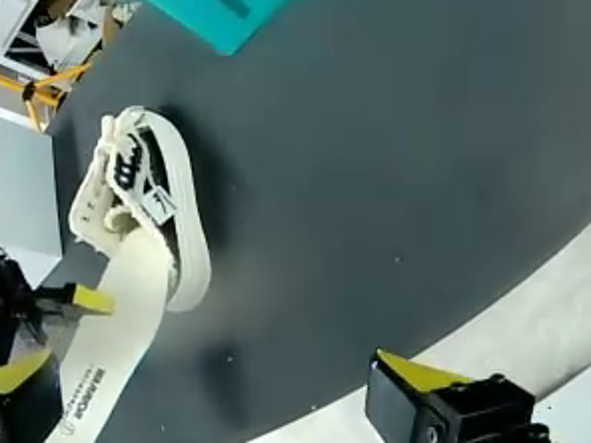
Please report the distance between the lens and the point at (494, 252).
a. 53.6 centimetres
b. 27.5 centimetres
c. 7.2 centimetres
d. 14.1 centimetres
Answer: b.
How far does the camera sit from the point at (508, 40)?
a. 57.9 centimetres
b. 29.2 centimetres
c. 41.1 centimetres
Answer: b.
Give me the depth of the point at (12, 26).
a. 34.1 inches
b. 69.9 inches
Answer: b.
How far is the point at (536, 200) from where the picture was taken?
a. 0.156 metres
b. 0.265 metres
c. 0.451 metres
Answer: b.
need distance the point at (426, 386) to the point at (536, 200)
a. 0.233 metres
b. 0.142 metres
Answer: a.
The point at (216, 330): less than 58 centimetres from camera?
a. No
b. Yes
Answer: b.
